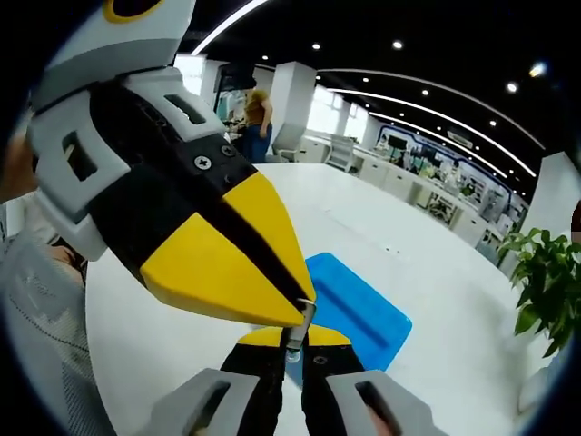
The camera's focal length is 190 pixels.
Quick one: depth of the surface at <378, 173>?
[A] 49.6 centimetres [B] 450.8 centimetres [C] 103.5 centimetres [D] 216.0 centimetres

[D]

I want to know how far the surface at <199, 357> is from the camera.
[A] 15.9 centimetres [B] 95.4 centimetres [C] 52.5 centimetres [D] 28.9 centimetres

[A]

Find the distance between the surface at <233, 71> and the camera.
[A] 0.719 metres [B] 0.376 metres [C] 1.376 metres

[C]

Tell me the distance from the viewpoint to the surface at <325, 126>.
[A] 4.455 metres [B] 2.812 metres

[A]

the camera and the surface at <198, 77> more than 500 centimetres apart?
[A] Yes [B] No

[B]

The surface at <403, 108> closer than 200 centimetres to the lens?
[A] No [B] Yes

[A]

